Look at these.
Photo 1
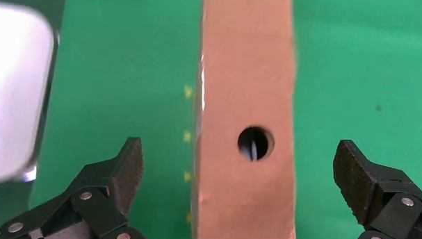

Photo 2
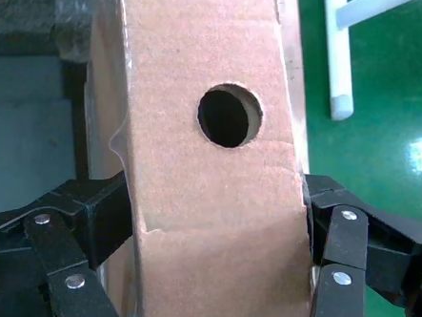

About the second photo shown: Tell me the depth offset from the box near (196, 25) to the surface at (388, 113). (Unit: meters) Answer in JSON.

{"answer_m": 1.229}

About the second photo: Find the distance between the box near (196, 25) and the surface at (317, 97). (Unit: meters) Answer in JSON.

{"answer_m": 1.203}

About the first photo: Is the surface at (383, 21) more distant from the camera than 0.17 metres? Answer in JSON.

{"answer": true}

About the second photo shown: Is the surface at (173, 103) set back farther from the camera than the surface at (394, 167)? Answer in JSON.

{"answer": false}

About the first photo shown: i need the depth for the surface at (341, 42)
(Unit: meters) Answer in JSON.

{"answer_m": 0.398}

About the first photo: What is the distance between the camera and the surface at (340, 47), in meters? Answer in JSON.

{"answer_m": 0.397}

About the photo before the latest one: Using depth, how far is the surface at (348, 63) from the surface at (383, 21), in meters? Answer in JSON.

{"answer_m": 0.081}

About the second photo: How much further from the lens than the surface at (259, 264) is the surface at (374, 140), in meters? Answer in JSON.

{"answer_m": 1.221}

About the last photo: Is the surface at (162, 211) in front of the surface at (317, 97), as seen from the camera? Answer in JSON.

{"answer": true}

